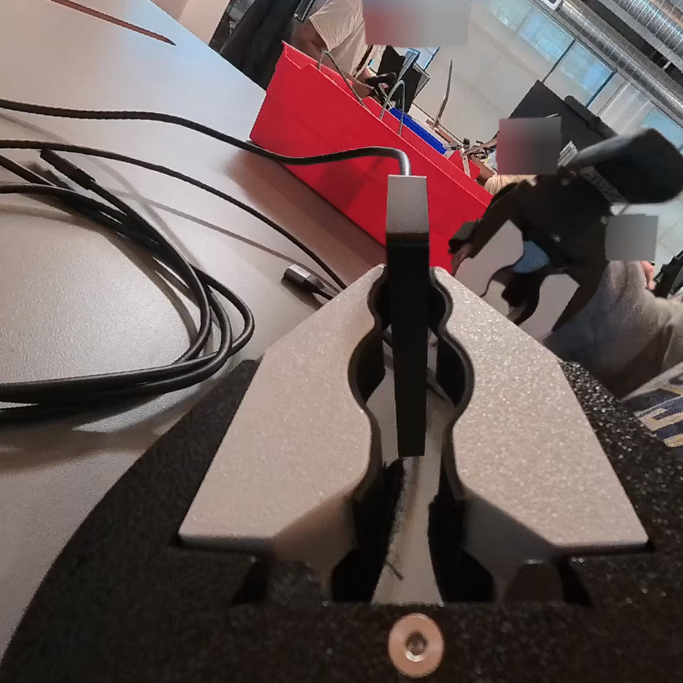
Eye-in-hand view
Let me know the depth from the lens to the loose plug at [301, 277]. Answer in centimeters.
32.1
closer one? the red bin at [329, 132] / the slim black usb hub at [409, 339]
slim black usb hub
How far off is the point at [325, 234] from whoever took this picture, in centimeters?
43.6
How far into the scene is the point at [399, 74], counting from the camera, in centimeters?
292.6
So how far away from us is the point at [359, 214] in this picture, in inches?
19.8
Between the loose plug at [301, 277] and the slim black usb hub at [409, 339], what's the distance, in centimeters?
20.0
